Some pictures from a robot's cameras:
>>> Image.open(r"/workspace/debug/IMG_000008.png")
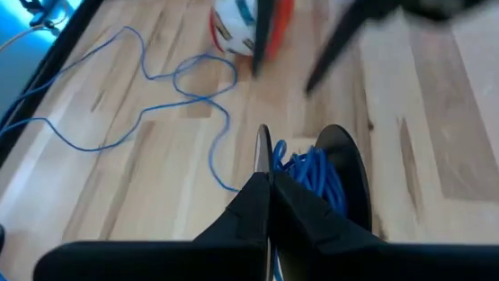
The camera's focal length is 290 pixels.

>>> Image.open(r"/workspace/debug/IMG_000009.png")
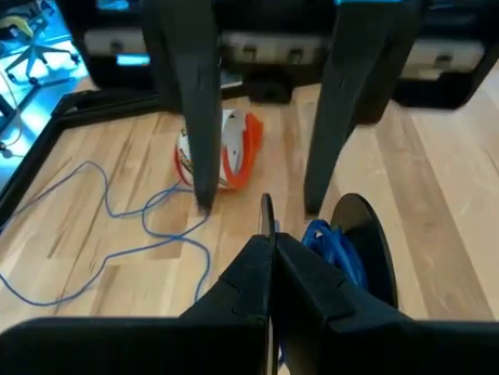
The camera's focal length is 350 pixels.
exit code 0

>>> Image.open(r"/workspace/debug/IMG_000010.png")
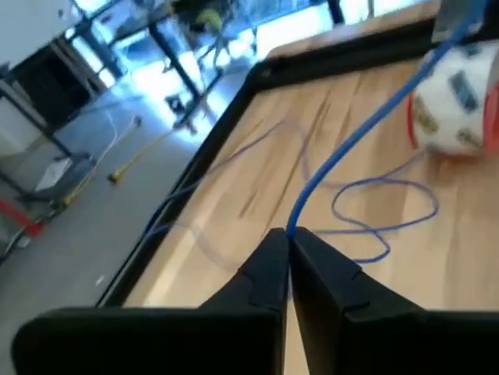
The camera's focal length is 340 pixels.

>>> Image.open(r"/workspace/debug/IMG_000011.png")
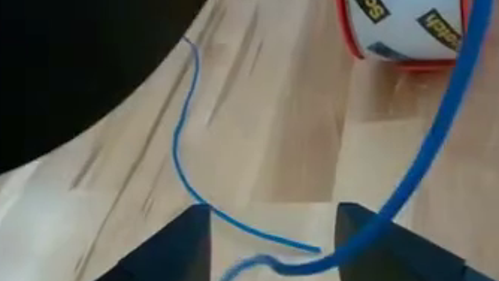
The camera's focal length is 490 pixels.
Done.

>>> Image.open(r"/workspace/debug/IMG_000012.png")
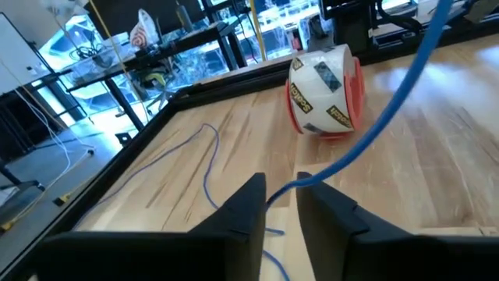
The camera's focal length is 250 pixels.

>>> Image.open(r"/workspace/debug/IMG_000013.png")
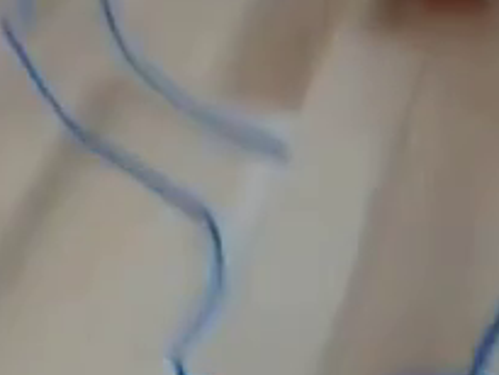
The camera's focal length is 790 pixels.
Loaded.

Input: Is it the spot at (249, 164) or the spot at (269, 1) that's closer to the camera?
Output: the spot at (249, 164)
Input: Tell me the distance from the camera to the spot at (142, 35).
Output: 35.0 centimeters
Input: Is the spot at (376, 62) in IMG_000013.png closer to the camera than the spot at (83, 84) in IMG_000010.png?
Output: yes
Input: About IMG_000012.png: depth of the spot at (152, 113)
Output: 318.7 centimeters
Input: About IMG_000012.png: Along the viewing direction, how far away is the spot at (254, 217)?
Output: 6.8 centimeters
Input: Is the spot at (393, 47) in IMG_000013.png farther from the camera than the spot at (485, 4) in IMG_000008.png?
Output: yes
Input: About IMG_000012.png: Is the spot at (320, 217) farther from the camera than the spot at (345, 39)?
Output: no
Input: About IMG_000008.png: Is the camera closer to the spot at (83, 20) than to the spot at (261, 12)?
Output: no
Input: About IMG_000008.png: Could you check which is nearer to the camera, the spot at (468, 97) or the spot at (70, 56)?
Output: the spot at (468, 97)
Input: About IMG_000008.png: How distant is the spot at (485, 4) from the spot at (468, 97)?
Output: 14.3 centimeters
